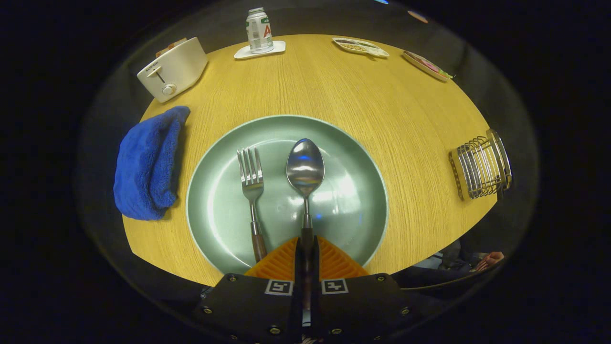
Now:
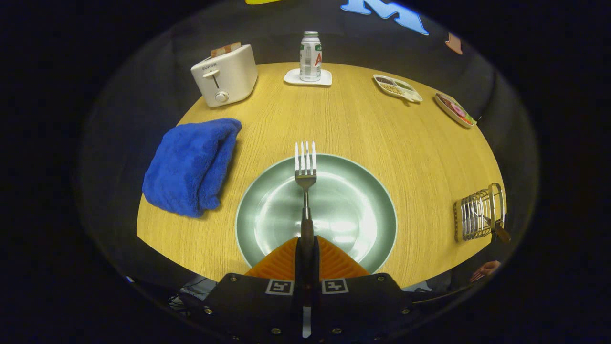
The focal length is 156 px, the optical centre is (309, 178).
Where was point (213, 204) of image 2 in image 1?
[168, 200]
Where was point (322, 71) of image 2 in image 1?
[275, 42]
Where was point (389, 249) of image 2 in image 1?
[383, 219]
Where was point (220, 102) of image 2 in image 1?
[169, 94]
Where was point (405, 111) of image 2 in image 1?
[371, 65]
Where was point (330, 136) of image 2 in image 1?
[284, 96]
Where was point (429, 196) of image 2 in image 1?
[419, 148]
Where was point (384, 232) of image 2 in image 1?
[370, 201]
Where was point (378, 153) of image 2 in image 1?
[345, 105]
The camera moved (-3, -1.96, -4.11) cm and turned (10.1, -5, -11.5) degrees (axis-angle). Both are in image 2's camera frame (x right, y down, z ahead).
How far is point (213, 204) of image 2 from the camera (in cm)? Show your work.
Same point in image 1: (168, 200)
Lens distortion: too large to triangulate
Estimated depth ≈ 17.5 cm
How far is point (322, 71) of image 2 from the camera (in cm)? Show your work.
Same point in image 1: (275, 42)
Lens distortion: too large to triangulate
Estimated depth ≈ 38.9 cm
